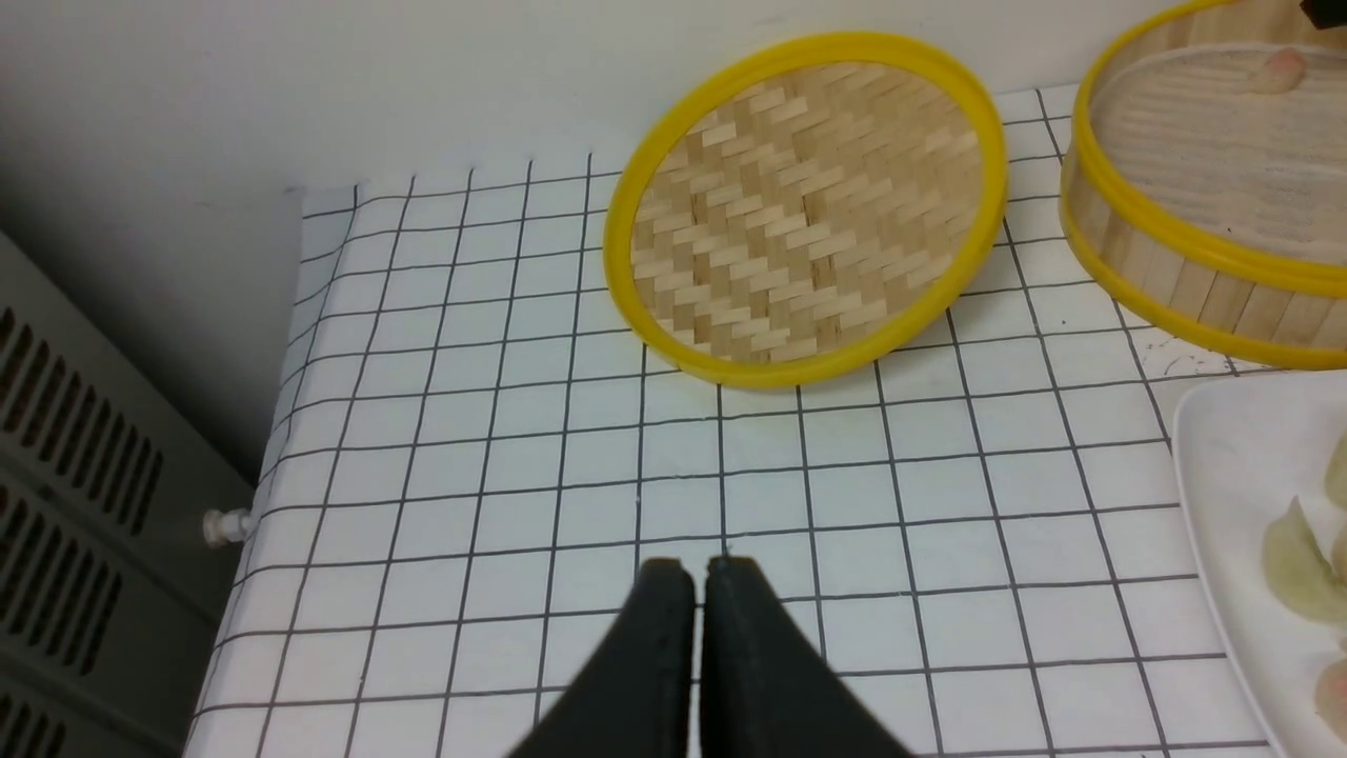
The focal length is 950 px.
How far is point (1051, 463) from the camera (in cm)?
51.5
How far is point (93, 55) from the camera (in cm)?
66.1
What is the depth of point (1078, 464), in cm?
51.2
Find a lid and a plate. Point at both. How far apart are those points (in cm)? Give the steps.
Lid: pixel (806, 208), depth ~ 63.1 cm
Plate: pixel (1260, 424), depth ~ 49.4 cm
Difference in the image plane ~ 25.6 cm
Depth difference = 63.1 - 49.4 = 13.7 cm
Straight-line distance = sqrt(difference in the image plane**2 + depth difference**2) = sqrt(25.6**2 + 13.7**2) = 29.0 cm
